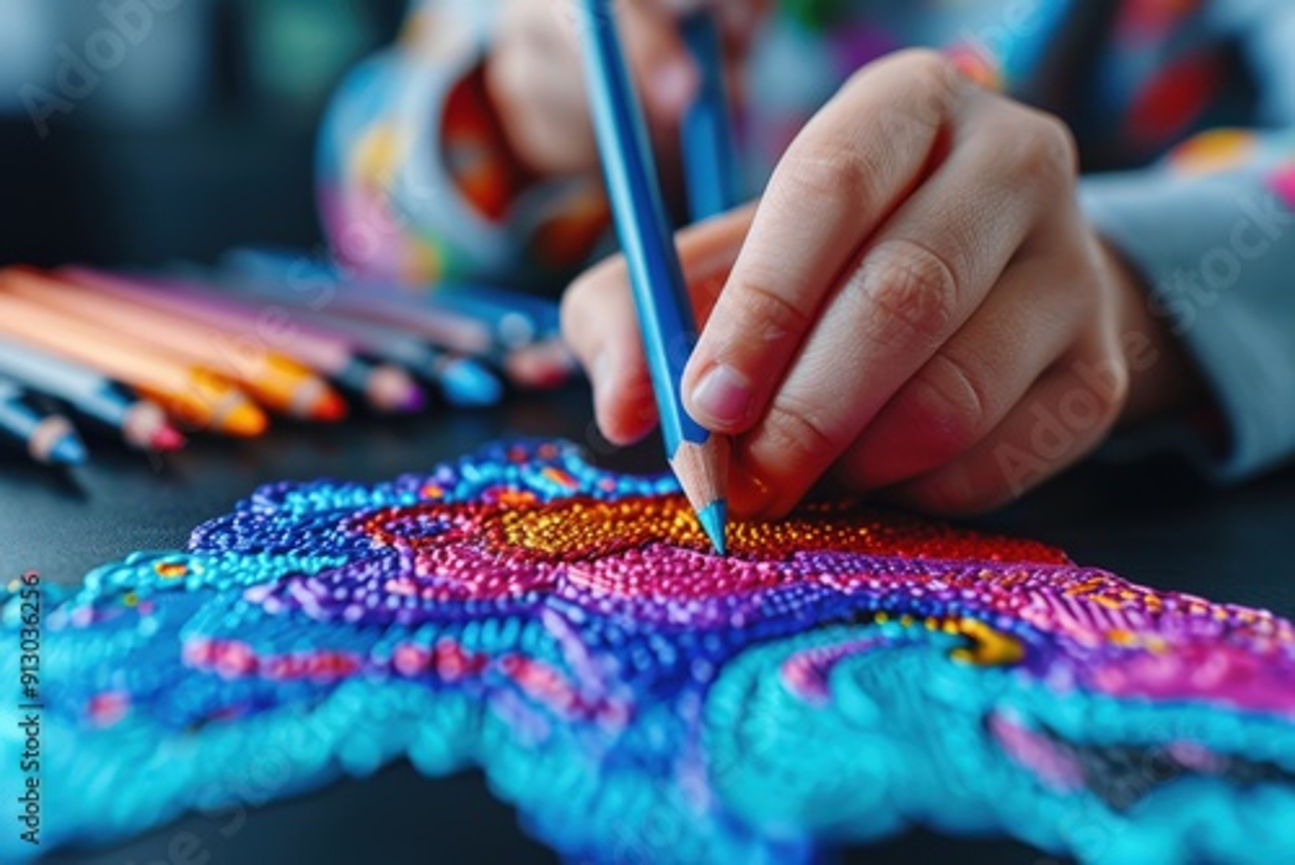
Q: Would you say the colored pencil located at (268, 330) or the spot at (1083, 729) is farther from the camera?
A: The colored pencil located at (268, 330).
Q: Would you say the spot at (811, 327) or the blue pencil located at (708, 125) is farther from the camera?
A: The blue pencil located at (708, 125).
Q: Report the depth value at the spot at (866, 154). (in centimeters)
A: 29.6 cm.
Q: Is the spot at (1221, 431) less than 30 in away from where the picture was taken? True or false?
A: True.
